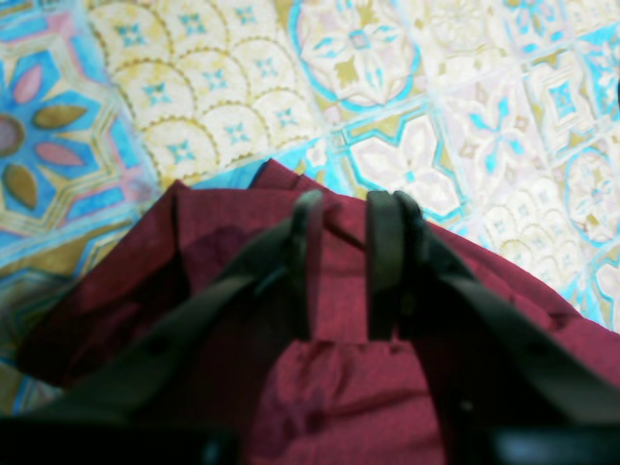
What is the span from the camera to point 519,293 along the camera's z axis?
8.96 inches

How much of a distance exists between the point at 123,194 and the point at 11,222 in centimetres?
4.0

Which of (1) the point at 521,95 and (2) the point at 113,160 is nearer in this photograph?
(2) the point at 113,160

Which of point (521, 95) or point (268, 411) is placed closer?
point (268, 411)

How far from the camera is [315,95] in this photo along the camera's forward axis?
0.20 metres

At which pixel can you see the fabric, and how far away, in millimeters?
[350,387], 180 millimeters

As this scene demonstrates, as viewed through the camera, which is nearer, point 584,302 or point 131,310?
point 131,310

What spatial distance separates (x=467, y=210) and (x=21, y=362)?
0.796 ft

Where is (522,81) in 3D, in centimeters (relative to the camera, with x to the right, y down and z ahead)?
(16.8, -12.0, 25.7)

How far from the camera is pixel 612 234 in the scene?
278mm

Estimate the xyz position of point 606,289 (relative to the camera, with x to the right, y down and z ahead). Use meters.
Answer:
(0.255, 0.049, 0.269)

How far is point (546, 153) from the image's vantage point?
0.26m

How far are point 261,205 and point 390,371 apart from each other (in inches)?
4.47

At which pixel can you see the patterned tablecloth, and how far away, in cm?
(227,96), 18.6 cm

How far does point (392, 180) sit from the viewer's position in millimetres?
213

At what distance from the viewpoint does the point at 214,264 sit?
0.549 feet

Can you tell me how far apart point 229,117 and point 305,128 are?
0.04m

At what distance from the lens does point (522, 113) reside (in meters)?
0.25

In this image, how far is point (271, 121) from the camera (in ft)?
0.63
